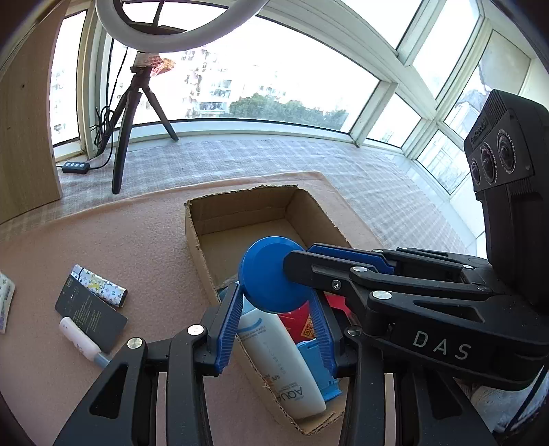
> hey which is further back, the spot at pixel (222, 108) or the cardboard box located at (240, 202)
the spot at pixel (222, 108)
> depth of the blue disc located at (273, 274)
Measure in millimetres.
114 millimetres
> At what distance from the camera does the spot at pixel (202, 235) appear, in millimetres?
263 millimetres
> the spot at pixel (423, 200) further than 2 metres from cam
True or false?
false
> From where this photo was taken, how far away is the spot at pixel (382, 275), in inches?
2.9 inches
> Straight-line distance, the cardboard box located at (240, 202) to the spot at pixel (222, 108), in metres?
0.340 metres
